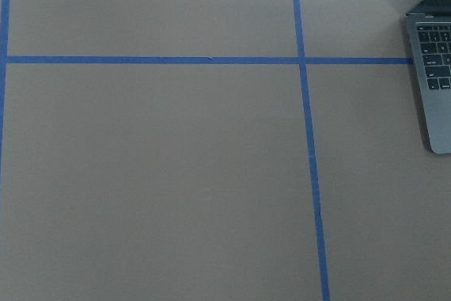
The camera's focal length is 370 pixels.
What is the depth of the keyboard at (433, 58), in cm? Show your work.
True span ≈ 10.3 cm
Edges: (433, 24), (433, 89)
Apparent span = 89 - 24 = 65 px
Depth = focal length · true span / apparent span = 370 · 10.3 / 65 = 58.6 cm
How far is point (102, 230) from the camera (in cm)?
44.6
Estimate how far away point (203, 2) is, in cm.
51.9
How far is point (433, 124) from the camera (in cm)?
53.3
